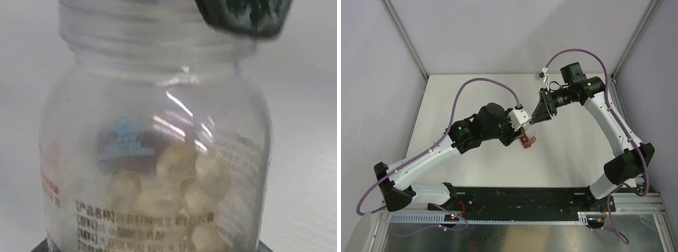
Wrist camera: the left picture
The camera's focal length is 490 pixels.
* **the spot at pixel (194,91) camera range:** 9.5 cm
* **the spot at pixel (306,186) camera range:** 38.5 cm
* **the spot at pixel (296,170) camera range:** 38.9 cm
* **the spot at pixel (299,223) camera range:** 38.0 cm
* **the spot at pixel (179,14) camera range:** 8.8 cm
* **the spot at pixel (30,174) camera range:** 42.7 cm
